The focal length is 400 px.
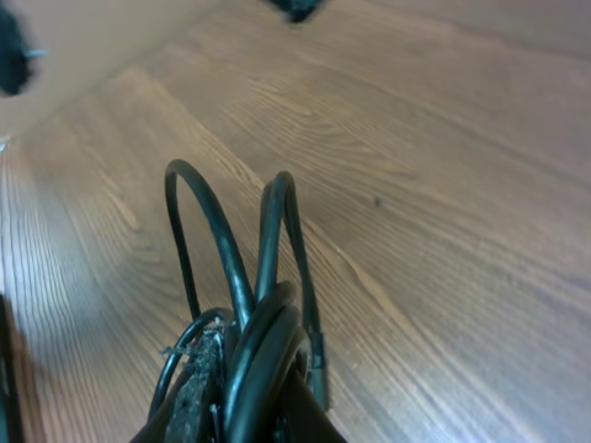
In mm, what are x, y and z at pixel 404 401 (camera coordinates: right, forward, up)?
(84, 324, -142)

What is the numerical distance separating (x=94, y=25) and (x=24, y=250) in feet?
1.56

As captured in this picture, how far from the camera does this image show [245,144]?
1.833 feet

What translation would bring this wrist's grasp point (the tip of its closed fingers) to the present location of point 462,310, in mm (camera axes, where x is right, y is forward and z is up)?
(151, 262, -42)

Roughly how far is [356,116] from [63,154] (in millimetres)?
507

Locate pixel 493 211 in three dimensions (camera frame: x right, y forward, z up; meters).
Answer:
(0.189, 0.406, 0.010)

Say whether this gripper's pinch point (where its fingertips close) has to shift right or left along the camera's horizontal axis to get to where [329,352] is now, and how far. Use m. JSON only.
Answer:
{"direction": "right", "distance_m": 0.039}

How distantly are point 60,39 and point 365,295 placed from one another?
743mm

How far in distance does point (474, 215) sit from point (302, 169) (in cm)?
20.0

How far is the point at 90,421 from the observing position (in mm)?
367

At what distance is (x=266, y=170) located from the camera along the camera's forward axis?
1.695 ft

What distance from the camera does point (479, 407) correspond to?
311 mm

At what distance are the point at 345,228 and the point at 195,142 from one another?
0.944 feet

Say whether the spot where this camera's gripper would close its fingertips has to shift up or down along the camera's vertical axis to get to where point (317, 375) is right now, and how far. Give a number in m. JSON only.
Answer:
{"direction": "down", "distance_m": 0.099}

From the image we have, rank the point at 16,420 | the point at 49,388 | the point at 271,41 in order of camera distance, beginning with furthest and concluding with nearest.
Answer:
1. the point at 271,41
2. the point at 49,388
3. the point at 16,420

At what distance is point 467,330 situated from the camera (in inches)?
13.61

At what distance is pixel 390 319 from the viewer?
36.5 cm

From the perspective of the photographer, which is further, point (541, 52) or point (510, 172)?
point (541, 52)

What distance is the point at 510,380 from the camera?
12.50 inches

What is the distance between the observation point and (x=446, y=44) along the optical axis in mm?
582

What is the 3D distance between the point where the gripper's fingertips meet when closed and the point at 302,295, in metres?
0.30

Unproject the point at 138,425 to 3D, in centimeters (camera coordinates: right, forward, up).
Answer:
(-14.5, 35.6, -18.9)

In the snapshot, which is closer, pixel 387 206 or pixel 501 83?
pixel 387 206

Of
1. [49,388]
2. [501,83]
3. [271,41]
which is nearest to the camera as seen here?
[49,388]

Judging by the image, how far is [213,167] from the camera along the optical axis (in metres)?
0.54

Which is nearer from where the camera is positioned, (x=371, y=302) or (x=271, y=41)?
(x=371, y=302)

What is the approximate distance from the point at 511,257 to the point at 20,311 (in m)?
0.55
